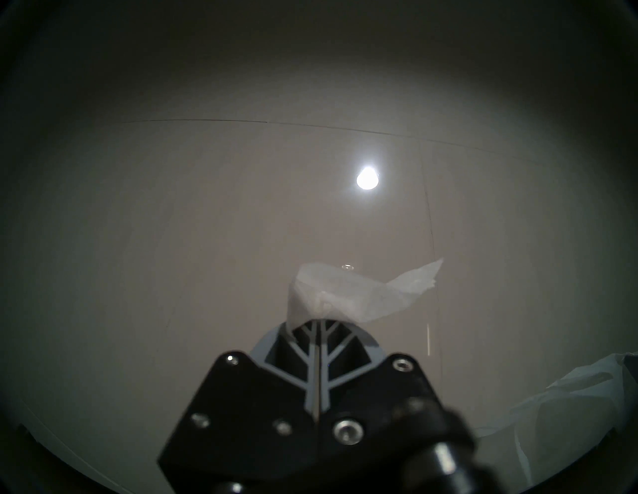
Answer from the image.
Operator: Does the camera see point column 91, row 271 from a shorter distance than point column 186, row 91? Yes or no?
Robot: Yes
Operator: Can you estimate how far point column 243, row 323 is from point column 169, row 218? Give it in mm. Reply in plain English.
Robot: Measured point to point, point column 169, row 218 and point column 243, row 323 are 198mm apart.
Operator: Estimate depth: point column 236, row 72. Give it in mm. Reply in plain English.
Robot: Seen from the camera, point column 236, row 72 lies at a depth of 589mm.
Operator: When you look at this photo, can you tell me which of the two, point column 106, row 75 or point column 169, row 218, is positioned farther away from the camera that took it? Reply in plain English.
Robot: Between point column 106, row 75 and point column 169, row 218, the one lying at greater depth is point column 106, row 75.
Operator: Identify the one closer to the camera: point column 243, row 323 or point column 220, row 98. Reply in plain English.
Robot: Of point column 243, row 323 and point column 220, row 98, nearest the camera position is point column 243, row 323.
Operator: Distance of point column 220, row 98 relative to point column 106, row 75? Give it in mm. Reply in plain English.
Robot: Point column 106, row 75 and point column 220, row 98 are 621mm apart.
Operator: For the log: distance between point column 91, row 271 and point column 236, row 72? Give it in mm. Reply in plain English.
Robot: The estimated distance from point column 236, row 72 to point column 91, row 271 is 596mm.
